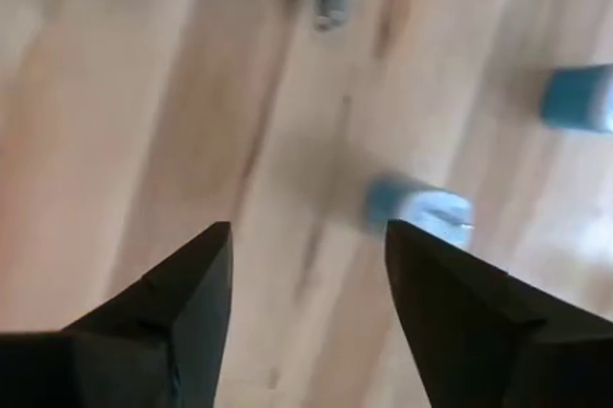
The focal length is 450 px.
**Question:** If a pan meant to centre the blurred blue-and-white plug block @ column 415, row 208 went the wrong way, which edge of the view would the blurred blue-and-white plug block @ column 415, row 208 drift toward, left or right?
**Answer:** right

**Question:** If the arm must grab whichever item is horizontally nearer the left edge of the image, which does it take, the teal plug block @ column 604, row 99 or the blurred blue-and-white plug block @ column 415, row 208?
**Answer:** the blurred blue-and-white plug block

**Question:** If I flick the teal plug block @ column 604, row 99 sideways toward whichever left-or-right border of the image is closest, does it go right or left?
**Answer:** right

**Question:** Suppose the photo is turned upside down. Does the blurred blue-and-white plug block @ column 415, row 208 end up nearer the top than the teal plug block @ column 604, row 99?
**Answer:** yes

